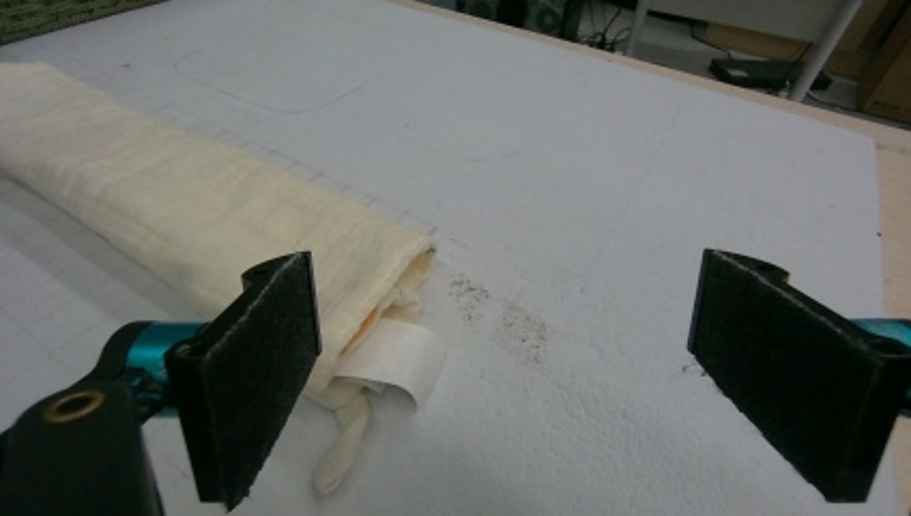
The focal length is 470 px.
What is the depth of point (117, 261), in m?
0.21
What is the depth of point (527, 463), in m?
0.15
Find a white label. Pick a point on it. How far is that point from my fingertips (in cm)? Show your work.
Where the fingertips would meet: pixel (492, 284), depth: about 11.2 cm
White label: pixel (392, 360), depth: about 16.8 cm
Forward = object depth - fingertip depth = 16.8 - 11.2 = 5.6 cm
Right of the fingertips: about -3.1 cm
Down from the fingertips: about 3.0 cm
Distance = sqrt(forward^2 + right^2 + down^2) = sqrt(5.6^2 + (-3.1)^2 + 3.0^2) = 7.1 cm
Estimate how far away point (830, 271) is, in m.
0.23
